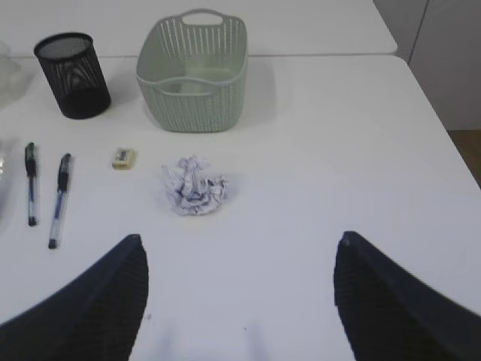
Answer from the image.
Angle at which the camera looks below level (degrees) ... 48
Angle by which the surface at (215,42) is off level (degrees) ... 81
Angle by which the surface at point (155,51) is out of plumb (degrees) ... 6
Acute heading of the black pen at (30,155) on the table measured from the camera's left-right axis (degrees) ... 66
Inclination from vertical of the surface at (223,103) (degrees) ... 12
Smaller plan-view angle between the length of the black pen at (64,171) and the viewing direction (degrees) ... 10
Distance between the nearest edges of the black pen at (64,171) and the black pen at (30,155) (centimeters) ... 1.8
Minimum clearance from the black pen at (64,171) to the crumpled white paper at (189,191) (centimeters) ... 12.8
